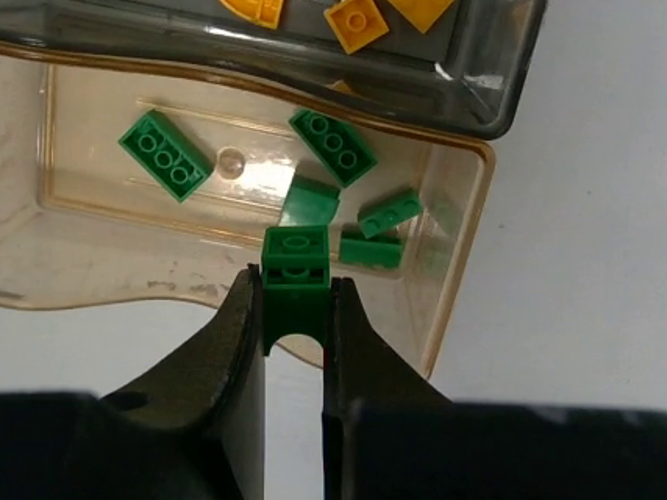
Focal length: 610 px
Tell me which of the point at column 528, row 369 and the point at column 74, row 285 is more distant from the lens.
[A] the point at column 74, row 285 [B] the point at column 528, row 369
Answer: [B]
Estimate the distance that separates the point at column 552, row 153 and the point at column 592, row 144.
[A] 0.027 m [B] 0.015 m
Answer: [B]
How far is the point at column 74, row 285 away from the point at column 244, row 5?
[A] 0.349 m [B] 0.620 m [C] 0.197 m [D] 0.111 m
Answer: [D]
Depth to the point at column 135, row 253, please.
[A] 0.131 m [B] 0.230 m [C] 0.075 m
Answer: [B]
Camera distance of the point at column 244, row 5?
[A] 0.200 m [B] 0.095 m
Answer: [A]
